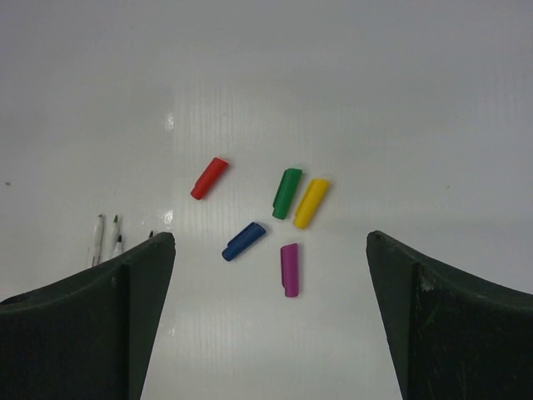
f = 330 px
[INFO] TCP lateral offset to the green cap @ (291,177) (m; count right as positive): +0.017
[INFO] claw tip to the blue cap @ (254,231) distance (m): 0.114
[INFO] the purple cap @ (289,252) horizontal side vs hand: right
[INFO] the red cap @ (217,166) sideways correction (m; use signs: + is right): -0.044
[INFO] the yellow cap @ (315,192) side relative to gripper (left/right): right
[INFO] the purple cap @ (289,252) distance along gripper axis (m): 0.049
[INFO] fingertips to the yellow cap @ (315,192) along approach axis (m): 0.082
